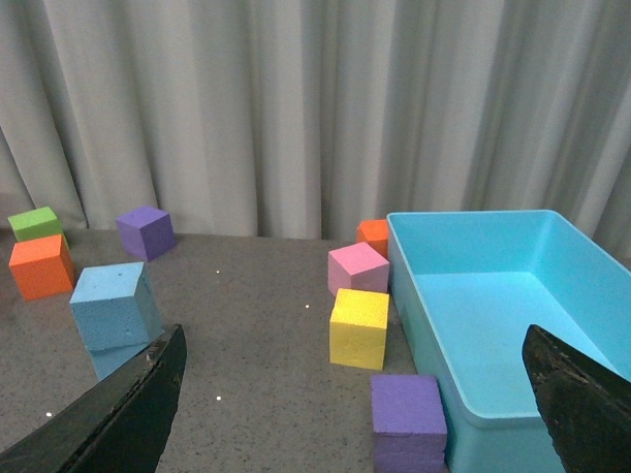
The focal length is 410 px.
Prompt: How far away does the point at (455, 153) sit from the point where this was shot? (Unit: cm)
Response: Roughly 64.2 centimetres from the viewpoint.

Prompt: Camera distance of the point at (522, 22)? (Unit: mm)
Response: Maybe 575 millimetres.

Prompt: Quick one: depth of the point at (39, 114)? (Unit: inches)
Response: About 24.6 inches from the camera.

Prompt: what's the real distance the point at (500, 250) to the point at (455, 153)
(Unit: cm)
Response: The distance is about 16.4 centimetres.

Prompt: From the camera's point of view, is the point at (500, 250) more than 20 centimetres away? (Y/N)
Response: Y

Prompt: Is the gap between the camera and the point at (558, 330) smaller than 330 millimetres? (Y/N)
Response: N

